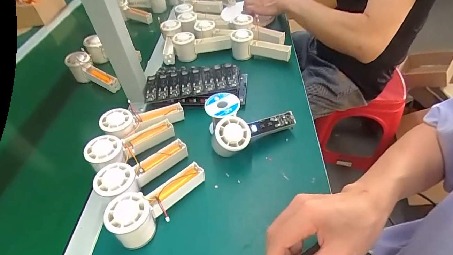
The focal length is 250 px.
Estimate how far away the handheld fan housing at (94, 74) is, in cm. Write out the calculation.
Opposite edges: (68, 54), (114, 93)
Real span ≈ 15.0 cm
Span in pixels = sqrt((114 - 68)^2 + (93 - 54)^2) = 60 px
Distance = focal length * real span / span in pixels = 250 * 15.0 / 60 = 62.5 cm
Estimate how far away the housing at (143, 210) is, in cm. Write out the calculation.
Opposite edges: (117, 239), (195, 162)
Real span ≈ 16.1 cm
Span in pixels = sqrt((195 - 117)^2 + (239 - 162)^2) = 110 px
Distance = focal length * real span / span in pixels = 250 * 16.1 / 110 = 36.6 cm
